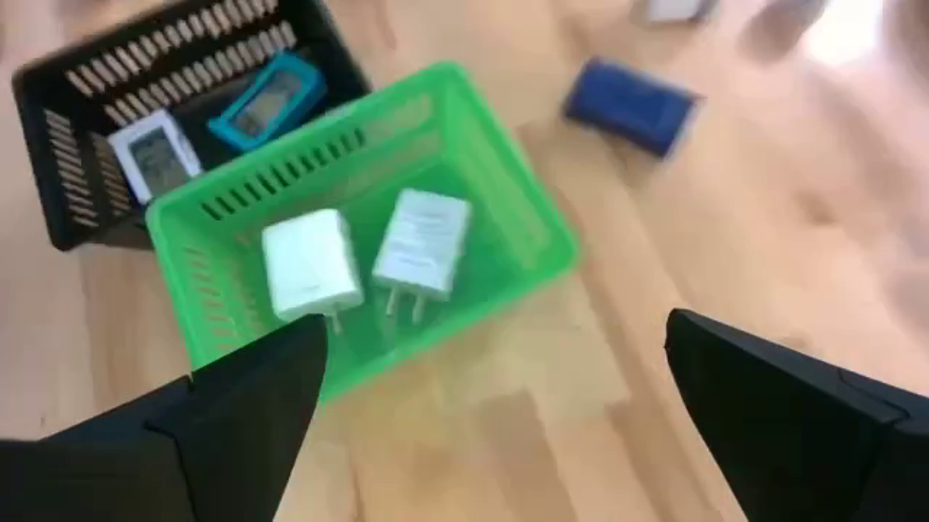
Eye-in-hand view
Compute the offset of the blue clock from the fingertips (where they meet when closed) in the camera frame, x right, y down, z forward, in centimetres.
(-11.0, -11.2, 15.8)
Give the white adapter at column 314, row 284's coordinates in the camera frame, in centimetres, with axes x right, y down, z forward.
(-6.6, 1.2, 21.2)
